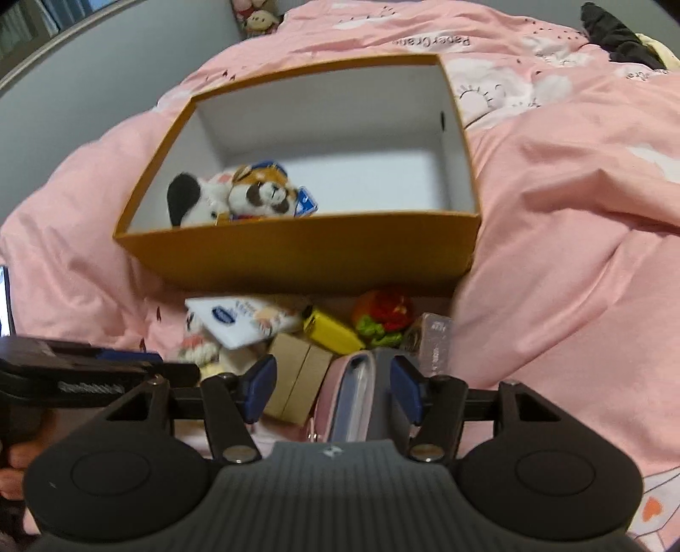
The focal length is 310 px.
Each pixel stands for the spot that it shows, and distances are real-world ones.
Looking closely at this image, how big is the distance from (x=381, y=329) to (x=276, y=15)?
7.009 ft

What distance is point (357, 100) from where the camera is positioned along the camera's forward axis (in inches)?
12.50

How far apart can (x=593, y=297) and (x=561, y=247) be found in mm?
43

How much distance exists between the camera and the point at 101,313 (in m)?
0.242

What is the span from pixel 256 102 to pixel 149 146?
0.140 m

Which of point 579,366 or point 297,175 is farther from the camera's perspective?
point 297,175

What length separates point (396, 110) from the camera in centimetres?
32.2

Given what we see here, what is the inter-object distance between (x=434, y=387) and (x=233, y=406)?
59 millimetres

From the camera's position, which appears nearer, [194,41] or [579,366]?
[579,366]

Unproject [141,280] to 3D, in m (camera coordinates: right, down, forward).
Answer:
(-0.205, -0.005, 0.294)

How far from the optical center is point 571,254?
16.5cm

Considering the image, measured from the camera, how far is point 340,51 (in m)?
0.563

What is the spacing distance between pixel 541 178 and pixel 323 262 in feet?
0.581

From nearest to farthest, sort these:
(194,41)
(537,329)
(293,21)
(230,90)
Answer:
(537,329) < (230,90) < (293,21) < (194,41)

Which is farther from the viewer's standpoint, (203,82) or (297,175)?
(203,82)

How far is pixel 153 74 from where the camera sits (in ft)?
3.550

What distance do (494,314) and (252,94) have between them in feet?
1.118

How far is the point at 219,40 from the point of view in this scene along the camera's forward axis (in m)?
1.388

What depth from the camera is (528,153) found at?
0.232m

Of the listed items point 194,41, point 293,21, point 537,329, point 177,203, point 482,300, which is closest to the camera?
point 537,329

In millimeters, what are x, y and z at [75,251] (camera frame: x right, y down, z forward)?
(-253, -33, 232)

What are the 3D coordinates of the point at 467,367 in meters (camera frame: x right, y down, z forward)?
(0.089, 0.055, 0.197)

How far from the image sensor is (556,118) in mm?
228
